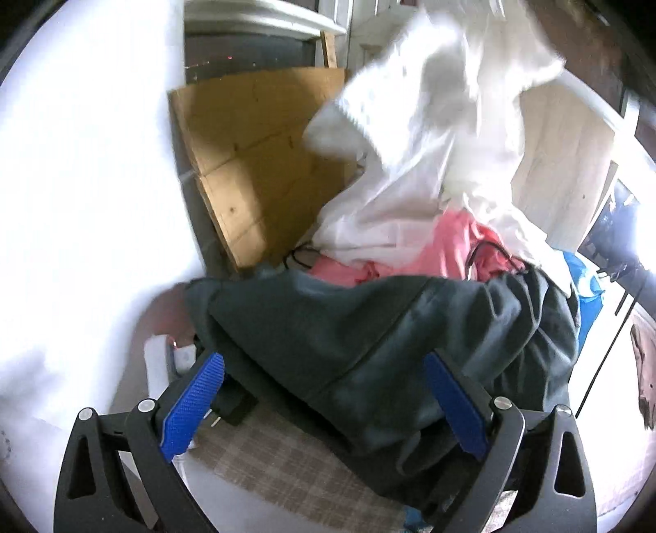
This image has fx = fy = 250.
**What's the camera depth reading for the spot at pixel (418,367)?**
0.163 metres.

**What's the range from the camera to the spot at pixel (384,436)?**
0.154 metres.

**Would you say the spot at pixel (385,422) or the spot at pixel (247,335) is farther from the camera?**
The spot at pixel (247,335).

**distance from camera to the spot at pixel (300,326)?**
0.179 metres.

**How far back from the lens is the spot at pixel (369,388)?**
0.161 metres.

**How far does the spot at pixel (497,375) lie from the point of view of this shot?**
0.167 metres.

